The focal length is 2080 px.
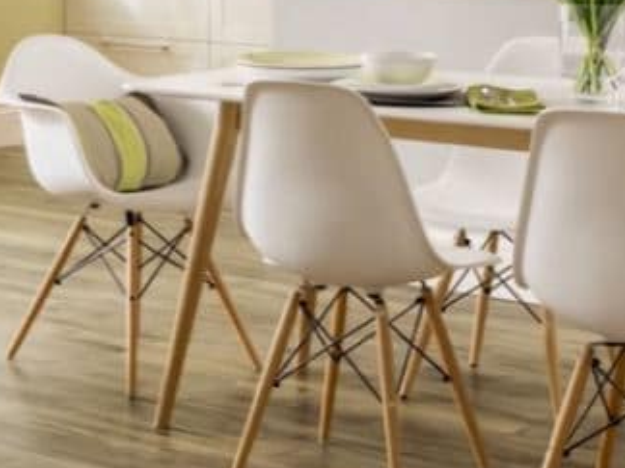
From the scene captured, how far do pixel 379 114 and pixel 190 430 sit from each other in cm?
86

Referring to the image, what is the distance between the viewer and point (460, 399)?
4.09m

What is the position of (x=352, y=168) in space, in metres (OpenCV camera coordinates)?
(0.07, -0.12, 3.84)

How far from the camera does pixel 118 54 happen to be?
904 cm

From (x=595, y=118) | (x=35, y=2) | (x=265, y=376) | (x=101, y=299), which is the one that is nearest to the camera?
(x=595, y=118)

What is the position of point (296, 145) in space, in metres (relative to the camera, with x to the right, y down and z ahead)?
(-0.03, -0.16, 3.88)

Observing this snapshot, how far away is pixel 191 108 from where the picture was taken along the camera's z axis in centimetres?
507

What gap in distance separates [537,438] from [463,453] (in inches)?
8.6

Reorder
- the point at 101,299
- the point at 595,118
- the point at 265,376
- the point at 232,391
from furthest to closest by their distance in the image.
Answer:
1. the point at 101,299
2. the point at 232,391
3. the point at 265,376
4. the point at 595,118

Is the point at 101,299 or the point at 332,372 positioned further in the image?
the point at 101,299

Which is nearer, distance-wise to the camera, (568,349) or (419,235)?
(419,235)

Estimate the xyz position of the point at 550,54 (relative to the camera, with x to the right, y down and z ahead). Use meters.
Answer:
(0.56, -0.43, 5.04)

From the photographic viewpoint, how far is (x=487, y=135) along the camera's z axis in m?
4.04

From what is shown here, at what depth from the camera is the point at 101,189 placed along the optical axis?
476cm

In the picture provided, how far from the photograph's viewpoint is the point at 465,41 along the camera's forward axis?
610cm

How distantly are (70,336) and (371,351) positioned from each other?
0.78 meters

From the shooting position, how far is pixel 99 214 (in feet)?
23.6

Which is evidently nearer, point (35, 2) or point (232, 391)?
point (232, 391)

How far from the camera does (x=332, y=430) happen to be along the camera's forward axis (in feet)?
14.8

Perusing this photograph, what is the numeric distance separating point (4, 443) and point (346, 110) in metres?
1.10

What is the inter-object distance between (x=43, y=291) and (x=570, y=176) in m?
1.83

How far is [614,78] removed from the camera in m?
4.18

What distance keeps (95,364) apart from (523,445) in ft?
3.75
